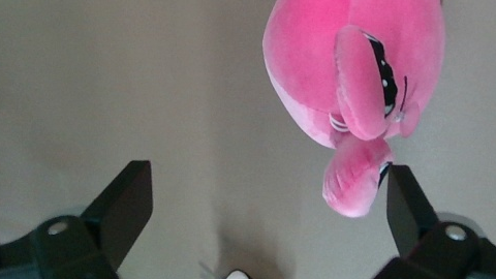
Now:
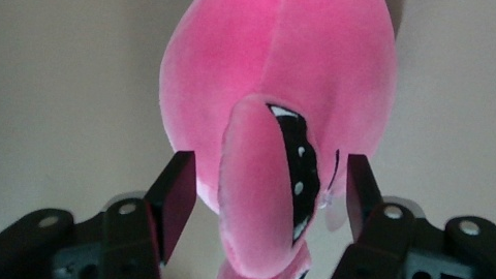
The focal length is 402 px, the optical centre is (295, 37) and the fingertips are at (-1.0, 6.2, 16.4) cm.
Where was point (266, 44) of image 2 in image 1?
[347, 3]
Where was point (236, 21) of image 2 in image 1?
out of view
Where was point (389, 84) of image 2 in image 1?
[439, 30]
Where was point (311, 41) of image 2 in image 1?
out of view
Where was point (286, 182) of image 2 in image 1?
[380, 71]
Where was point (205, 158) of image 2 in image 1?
[310, 87]
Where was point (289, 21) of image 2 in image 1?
out of view
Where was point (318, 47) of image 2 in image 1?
[385, 2]
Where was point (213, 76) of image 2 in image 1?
[312, 29]
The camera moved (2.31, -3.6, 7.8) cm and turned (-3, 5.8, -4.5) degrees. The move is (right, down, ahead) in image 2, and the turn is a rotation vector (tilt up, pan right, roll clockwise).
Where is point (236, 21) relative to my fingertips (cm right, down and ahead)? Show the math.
Same point in image 1: out of view, so can't triangulate
Estimated depth ≈ 17.6 cm
Right of the camera = (x - centre x) × depth / focal length = (236 - 295) × 17.6 / 402 = -2.6 cm
Down from the camera = (y - centre y) × depth / focal length = (21 - 37) × 17.6 / 402 = -0.7 cm
Offset = (right, down, depth) - fingertips = (-2.6, -0.7, 17.6) - (-1.0, 6.2, 16.4) = (-1.6, -6.9, 1.2) cm
Would closing now pinch that exact spot? no
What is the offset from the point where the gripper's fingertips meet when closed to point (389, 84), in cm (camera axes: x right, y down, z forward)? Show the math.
Same point in image 1: (439, 30)
Lens distortion: small
With the camera's turn undone = (439, 30) rotated by (3, -5.8, 4.5) degrees = (396, 19)
Disparity in y = 19 - 84 = -65 px
Pixels from centre = 19 - 37 = -18 px
Depth = (focal length × move down - pixels from centre × move ahead) / disparity = (402 × (-3.6) - (-18) × 7.8) / (-65) = (-1447.2 - (-140.4)) / (-65) = -1306.8 / (-65) = 20.1 cm
Right of the camera = (x - centre x) × depth / focal length = (389 - 295) × 20.1 / 402 = 4.7 cm
Down from the camera = (y - centre y) × depth / focal length = (84 - 37) × 20.1 / 402 = 2.4 cm
Offset = (right, down, depth) - fingertips = (4.7, 2.4, 20.1) - (-1.0, 6.2, 16.4) = (5.7, -3.8, 3.7) cm
Would closing now pinch that exact spot? no
